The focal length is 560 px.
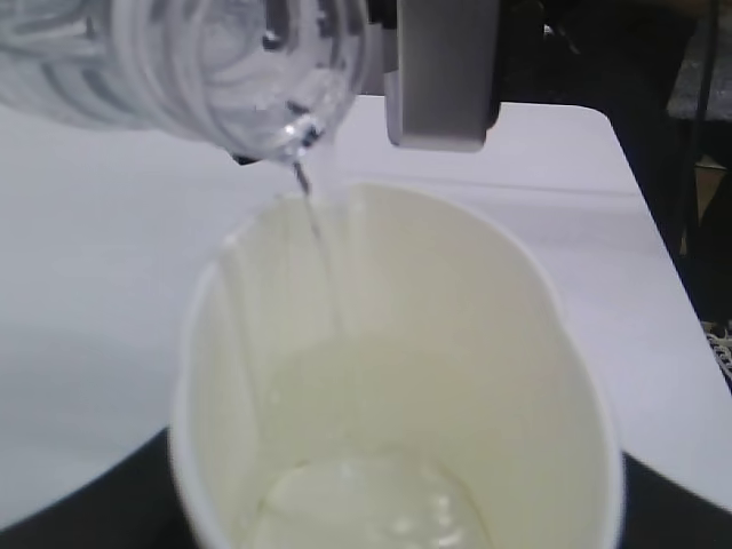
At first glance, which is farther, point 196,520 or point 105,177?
point 105,177

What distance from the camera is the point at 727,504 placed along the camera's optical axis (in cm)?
21.2

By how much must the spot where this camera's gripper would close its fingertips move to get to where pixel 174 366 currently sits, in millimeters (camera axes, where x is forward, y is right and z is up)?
(142, -91, -20)

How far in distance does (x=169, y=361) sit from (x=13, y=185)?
0.223m

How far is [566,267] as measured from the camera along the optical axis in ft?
1.069

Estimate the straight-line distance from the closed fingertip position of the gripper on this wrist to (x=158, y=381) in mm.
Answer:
169

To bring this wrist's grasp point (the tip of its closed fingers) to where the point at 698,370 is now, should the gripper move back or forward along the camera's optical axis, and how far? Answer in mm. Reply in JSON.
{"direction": "forward", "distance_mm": 145}

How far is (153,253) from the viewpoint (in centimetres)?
33.5

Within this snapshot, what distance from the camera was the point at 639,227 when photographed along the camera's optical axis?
1.188 ft

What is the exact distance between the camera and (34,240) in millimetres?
343

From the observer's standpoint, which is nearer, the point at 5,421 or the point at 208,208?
the point at 5,421

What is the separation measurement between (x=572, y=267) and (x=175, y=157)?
297mm

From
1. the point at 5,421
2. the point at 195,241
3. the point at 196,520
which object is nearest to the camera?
the point at 196,520

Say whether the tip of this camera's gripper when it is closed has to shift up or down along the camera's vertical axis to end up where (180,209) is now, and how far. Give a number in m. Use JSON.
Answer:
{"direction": "up", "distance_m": 0.062}

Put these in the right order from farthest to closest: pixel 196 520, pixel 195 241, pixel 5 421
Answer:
pixel 195 241, pixel 5 421, pixel 196 520

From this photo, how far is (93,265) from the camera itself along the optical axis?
1.066 feet

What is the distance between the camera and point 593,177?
412 mm

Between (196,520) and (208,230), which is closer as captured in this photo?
(196,520)

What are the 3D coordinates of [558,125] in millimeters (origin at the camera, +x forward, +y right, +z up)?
(488, 166, 113)

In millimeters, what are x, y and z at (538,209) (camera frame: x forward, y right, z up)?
(377, 115, 31)

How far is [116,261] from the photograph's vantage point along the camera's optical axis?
328 millimetres

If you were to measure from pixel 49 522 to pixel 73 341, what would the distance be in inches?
9.29

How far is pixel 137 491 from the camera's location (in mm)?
74

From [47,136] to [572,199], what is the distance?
1.342ft

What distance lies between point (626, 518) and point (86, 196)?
0.394 m

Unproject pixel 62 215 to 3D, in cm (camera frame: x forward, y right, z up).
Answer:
(36.5, -19.5, 2.6)

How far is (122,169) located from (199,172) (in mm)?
56
